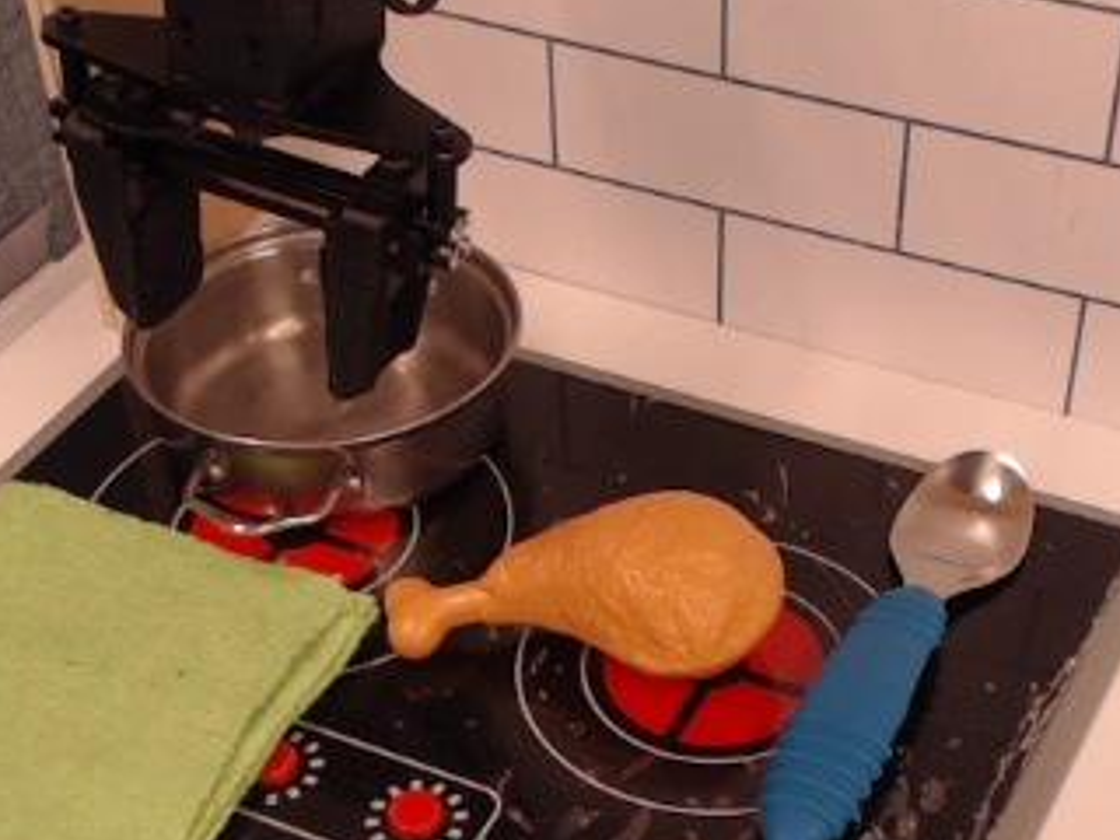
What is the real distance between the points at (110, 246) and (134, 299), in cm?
1.4
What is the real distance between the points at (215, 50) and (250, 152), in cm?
3.2
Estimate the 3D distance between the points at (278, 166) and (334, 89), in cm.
2.2
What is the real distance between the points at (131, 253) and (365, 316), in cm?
6.2
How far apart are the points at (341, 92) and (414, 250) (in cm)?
3.7
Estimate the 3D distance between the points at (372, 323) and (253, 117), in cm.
5.0
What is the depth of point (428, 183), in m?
0.451
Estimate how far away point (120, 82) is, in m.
0.474
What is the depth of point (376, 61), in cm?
46.9
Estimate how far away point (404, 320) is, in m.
0.494
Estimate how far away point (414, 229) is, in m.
0.457
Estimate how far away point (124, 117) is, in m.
0.471
